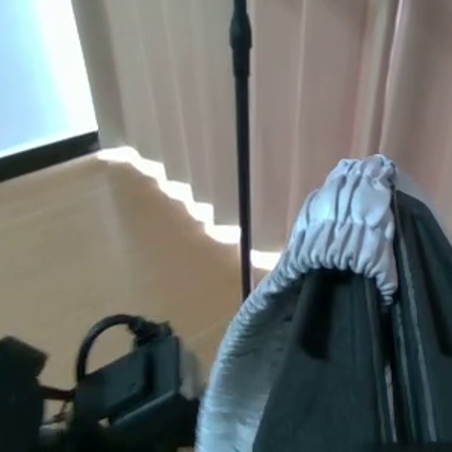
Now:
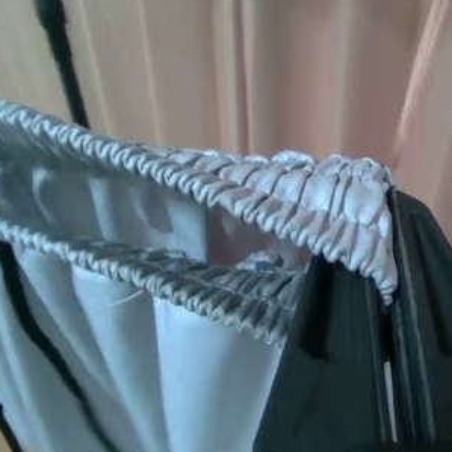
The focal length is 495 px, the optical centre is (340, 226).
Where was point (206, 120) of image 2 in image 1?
[341, 144]
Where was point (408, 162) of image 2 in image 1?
out of view
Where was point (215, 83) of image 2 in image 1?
[355, 113]
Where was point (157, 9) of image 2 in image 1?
[317, 44]
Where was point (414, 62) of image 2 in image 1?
out of view
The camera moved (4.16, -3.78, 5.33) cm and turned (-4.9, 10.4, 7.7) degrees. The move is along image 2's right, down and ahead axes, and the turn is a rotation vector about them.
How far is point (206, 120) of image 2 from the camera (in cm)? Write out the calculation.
In image 1: (341, 144)
Lens distortion: small
Without the rotation = (341, 144) rotated by (4.9, -10.4, -7.7) degrees = (235, 105)
Shift in x = 235 - 206 = 29 px
Pixels from centre = 235 - 340 = -105 px
Depth = (focal length * move right - pixels from centre * move ahead) / shift = (495 * 4.16 - (-105) * 5.33) / 29 = (2059.2 - (-559.65)) / 29 = 2618.85 / 29 = 90.3 cm
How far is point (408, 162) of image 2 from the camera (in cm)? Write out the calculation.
In image 1: out of view, so can't triangulate
Depth ~ 78.6 cm
